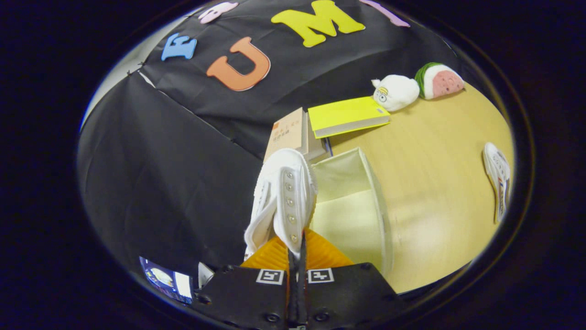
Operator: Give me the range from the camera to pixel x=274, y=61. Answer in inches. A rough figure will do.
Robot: 20
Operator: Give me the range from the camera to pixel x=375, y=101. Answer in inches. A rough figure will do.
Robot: 18
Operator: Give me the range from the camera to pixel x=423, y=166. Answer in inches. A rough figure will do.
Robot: 11
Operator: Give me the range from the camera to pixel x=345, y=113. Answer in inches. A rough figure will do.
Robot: 17
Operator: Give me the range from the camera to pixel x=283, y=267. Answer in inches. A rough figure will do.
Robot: 3
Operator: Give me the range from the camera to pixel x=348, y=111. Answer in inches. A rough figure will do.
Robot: 18
